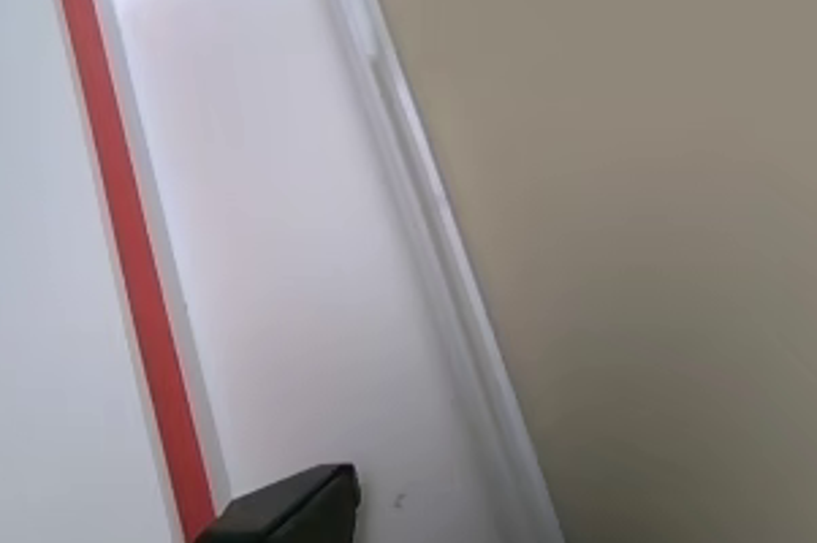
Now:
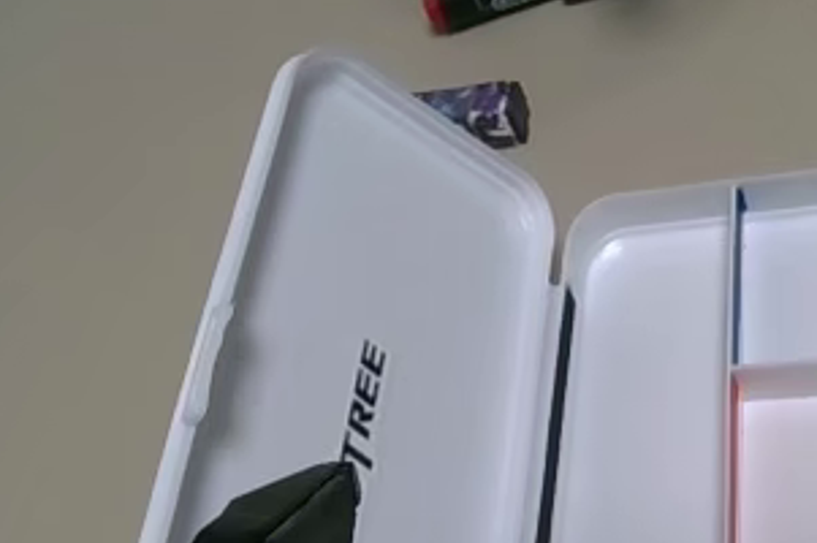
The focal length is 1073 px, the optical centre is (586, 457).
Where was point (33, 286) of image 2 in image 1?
out of view
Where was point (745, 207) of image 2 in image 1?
out of view
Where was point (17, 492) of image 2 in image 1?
out of view
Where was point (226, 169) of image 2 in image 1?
out of view
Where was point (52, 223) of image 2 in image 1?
out of view
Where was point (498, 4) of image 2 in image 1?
out of view
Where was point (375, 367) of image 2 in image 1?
out of view
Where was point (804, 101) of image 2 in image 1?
out of view
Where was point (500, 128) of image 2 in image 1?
out of view
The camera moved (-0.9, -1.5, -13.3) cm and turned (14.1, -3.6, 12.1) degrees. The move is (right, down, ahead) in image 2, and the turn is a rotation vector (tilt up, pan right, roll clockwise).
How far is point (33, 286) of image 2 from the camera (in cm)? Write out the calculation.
In image 1: out of view, so can't triangulate
Depth ≈ 37.2 cm
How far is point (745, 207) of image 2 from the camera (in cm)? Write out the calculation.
In image 1: out of view, so can't triangulate
Depth ≈ 29.9 cm
